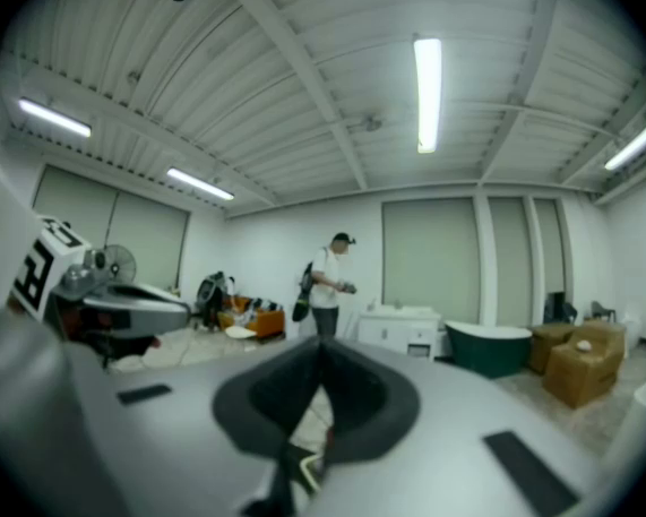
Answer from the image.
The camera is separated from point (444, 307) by 2.2 m.
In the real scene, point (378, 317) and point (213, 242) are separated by 4.4 m, point to point.
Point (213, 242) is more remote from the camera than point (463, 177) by 2.1 m.
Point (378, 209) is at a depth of 2.8 m.
